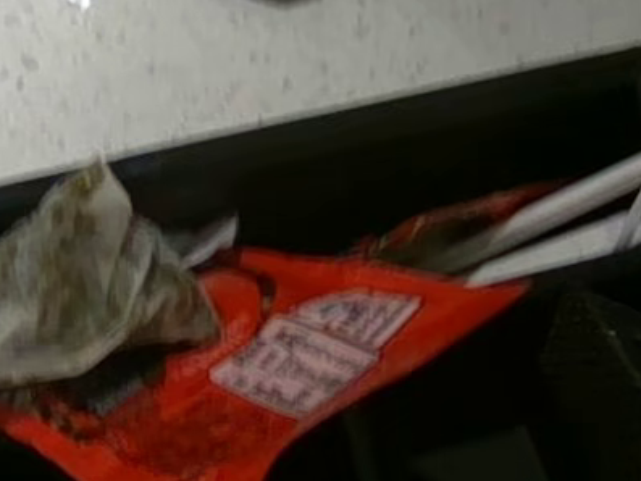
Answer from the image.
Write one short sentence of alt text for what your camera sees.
A torn red wrapper and a crumpled, stained piece of pale material lie in a dark area beside a light speckled surface.
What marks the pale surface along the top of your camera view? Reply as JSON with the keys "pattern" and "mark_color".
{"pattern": "speckled", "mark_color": "grey"}
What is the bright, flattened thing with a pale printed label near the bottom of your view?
A red wrapper or packet
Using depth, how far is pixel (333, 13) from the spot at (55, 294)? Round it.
Approximately 8 in.
